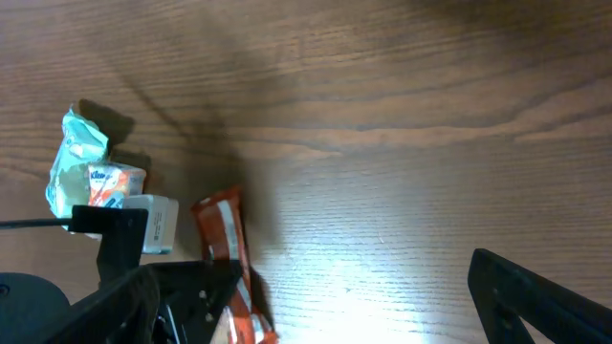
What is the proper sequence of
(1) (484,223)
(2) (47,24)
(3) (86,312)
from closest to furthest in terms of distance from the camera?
(3) (86,312)
(1) (484,223)
(2) (47,24)

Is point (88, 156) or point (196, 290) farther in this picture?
point (88, 156)

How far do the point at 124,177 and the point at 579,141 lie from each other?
0.397 metres

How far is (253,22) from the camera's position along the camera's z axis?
28.7 centimetres

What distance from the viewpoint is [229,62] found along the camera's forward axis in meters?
0.297

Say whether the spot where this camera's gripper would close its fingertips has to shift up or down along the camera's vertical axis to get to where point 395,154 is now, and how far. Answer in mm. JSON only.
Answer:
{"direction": "up", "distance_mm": 49}

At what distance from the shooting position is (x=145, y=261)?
1.107 ft

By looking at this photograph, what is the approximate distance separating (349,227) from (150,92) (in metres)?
0.246

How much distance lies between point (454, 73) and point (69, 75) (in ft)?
1.316

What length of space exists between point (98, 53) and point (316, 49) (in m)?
0.245

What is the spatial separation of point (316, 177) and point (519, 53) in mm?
188

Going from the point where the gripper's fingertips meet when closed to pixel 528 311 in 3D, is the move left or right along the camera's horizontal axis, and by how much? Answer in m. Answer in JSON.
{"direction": "right", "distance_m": 0.051}

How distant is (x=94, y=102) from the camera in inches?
13.54

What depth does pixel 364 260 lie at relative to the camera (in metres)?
0.284

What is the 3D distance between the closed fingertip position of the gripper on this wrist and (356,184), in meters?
0.192

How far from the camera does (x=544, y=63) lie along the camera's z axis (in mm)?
233

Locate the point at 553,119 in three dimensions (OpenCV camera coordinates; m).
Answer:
(0.191, -0.039, 0.235)

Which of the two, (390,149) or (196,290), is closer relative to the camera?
(196,290)

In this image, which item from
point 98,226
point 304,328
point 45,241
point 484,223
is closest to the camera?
point 98,226

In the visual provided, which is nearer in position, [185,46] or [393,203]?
[393,203]

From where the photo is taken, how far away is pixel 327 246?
29.2 centimetres

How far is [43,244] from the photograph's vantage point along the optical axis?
0.387 meters

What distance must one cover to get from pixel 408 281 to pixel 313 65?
21.1cm

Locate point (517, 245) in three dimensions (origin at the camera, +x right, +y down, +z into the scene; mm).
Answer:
(175, 61, 250)

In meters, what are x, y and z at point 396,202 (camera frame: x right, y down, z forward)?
(0.081, 0.027, 0.272)

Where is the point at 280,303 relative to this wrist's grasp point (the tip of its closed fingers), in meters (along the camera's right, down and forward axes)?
(-0.022, 0.098, 0.216)

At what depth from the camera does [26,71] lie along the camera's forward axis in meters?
0.364
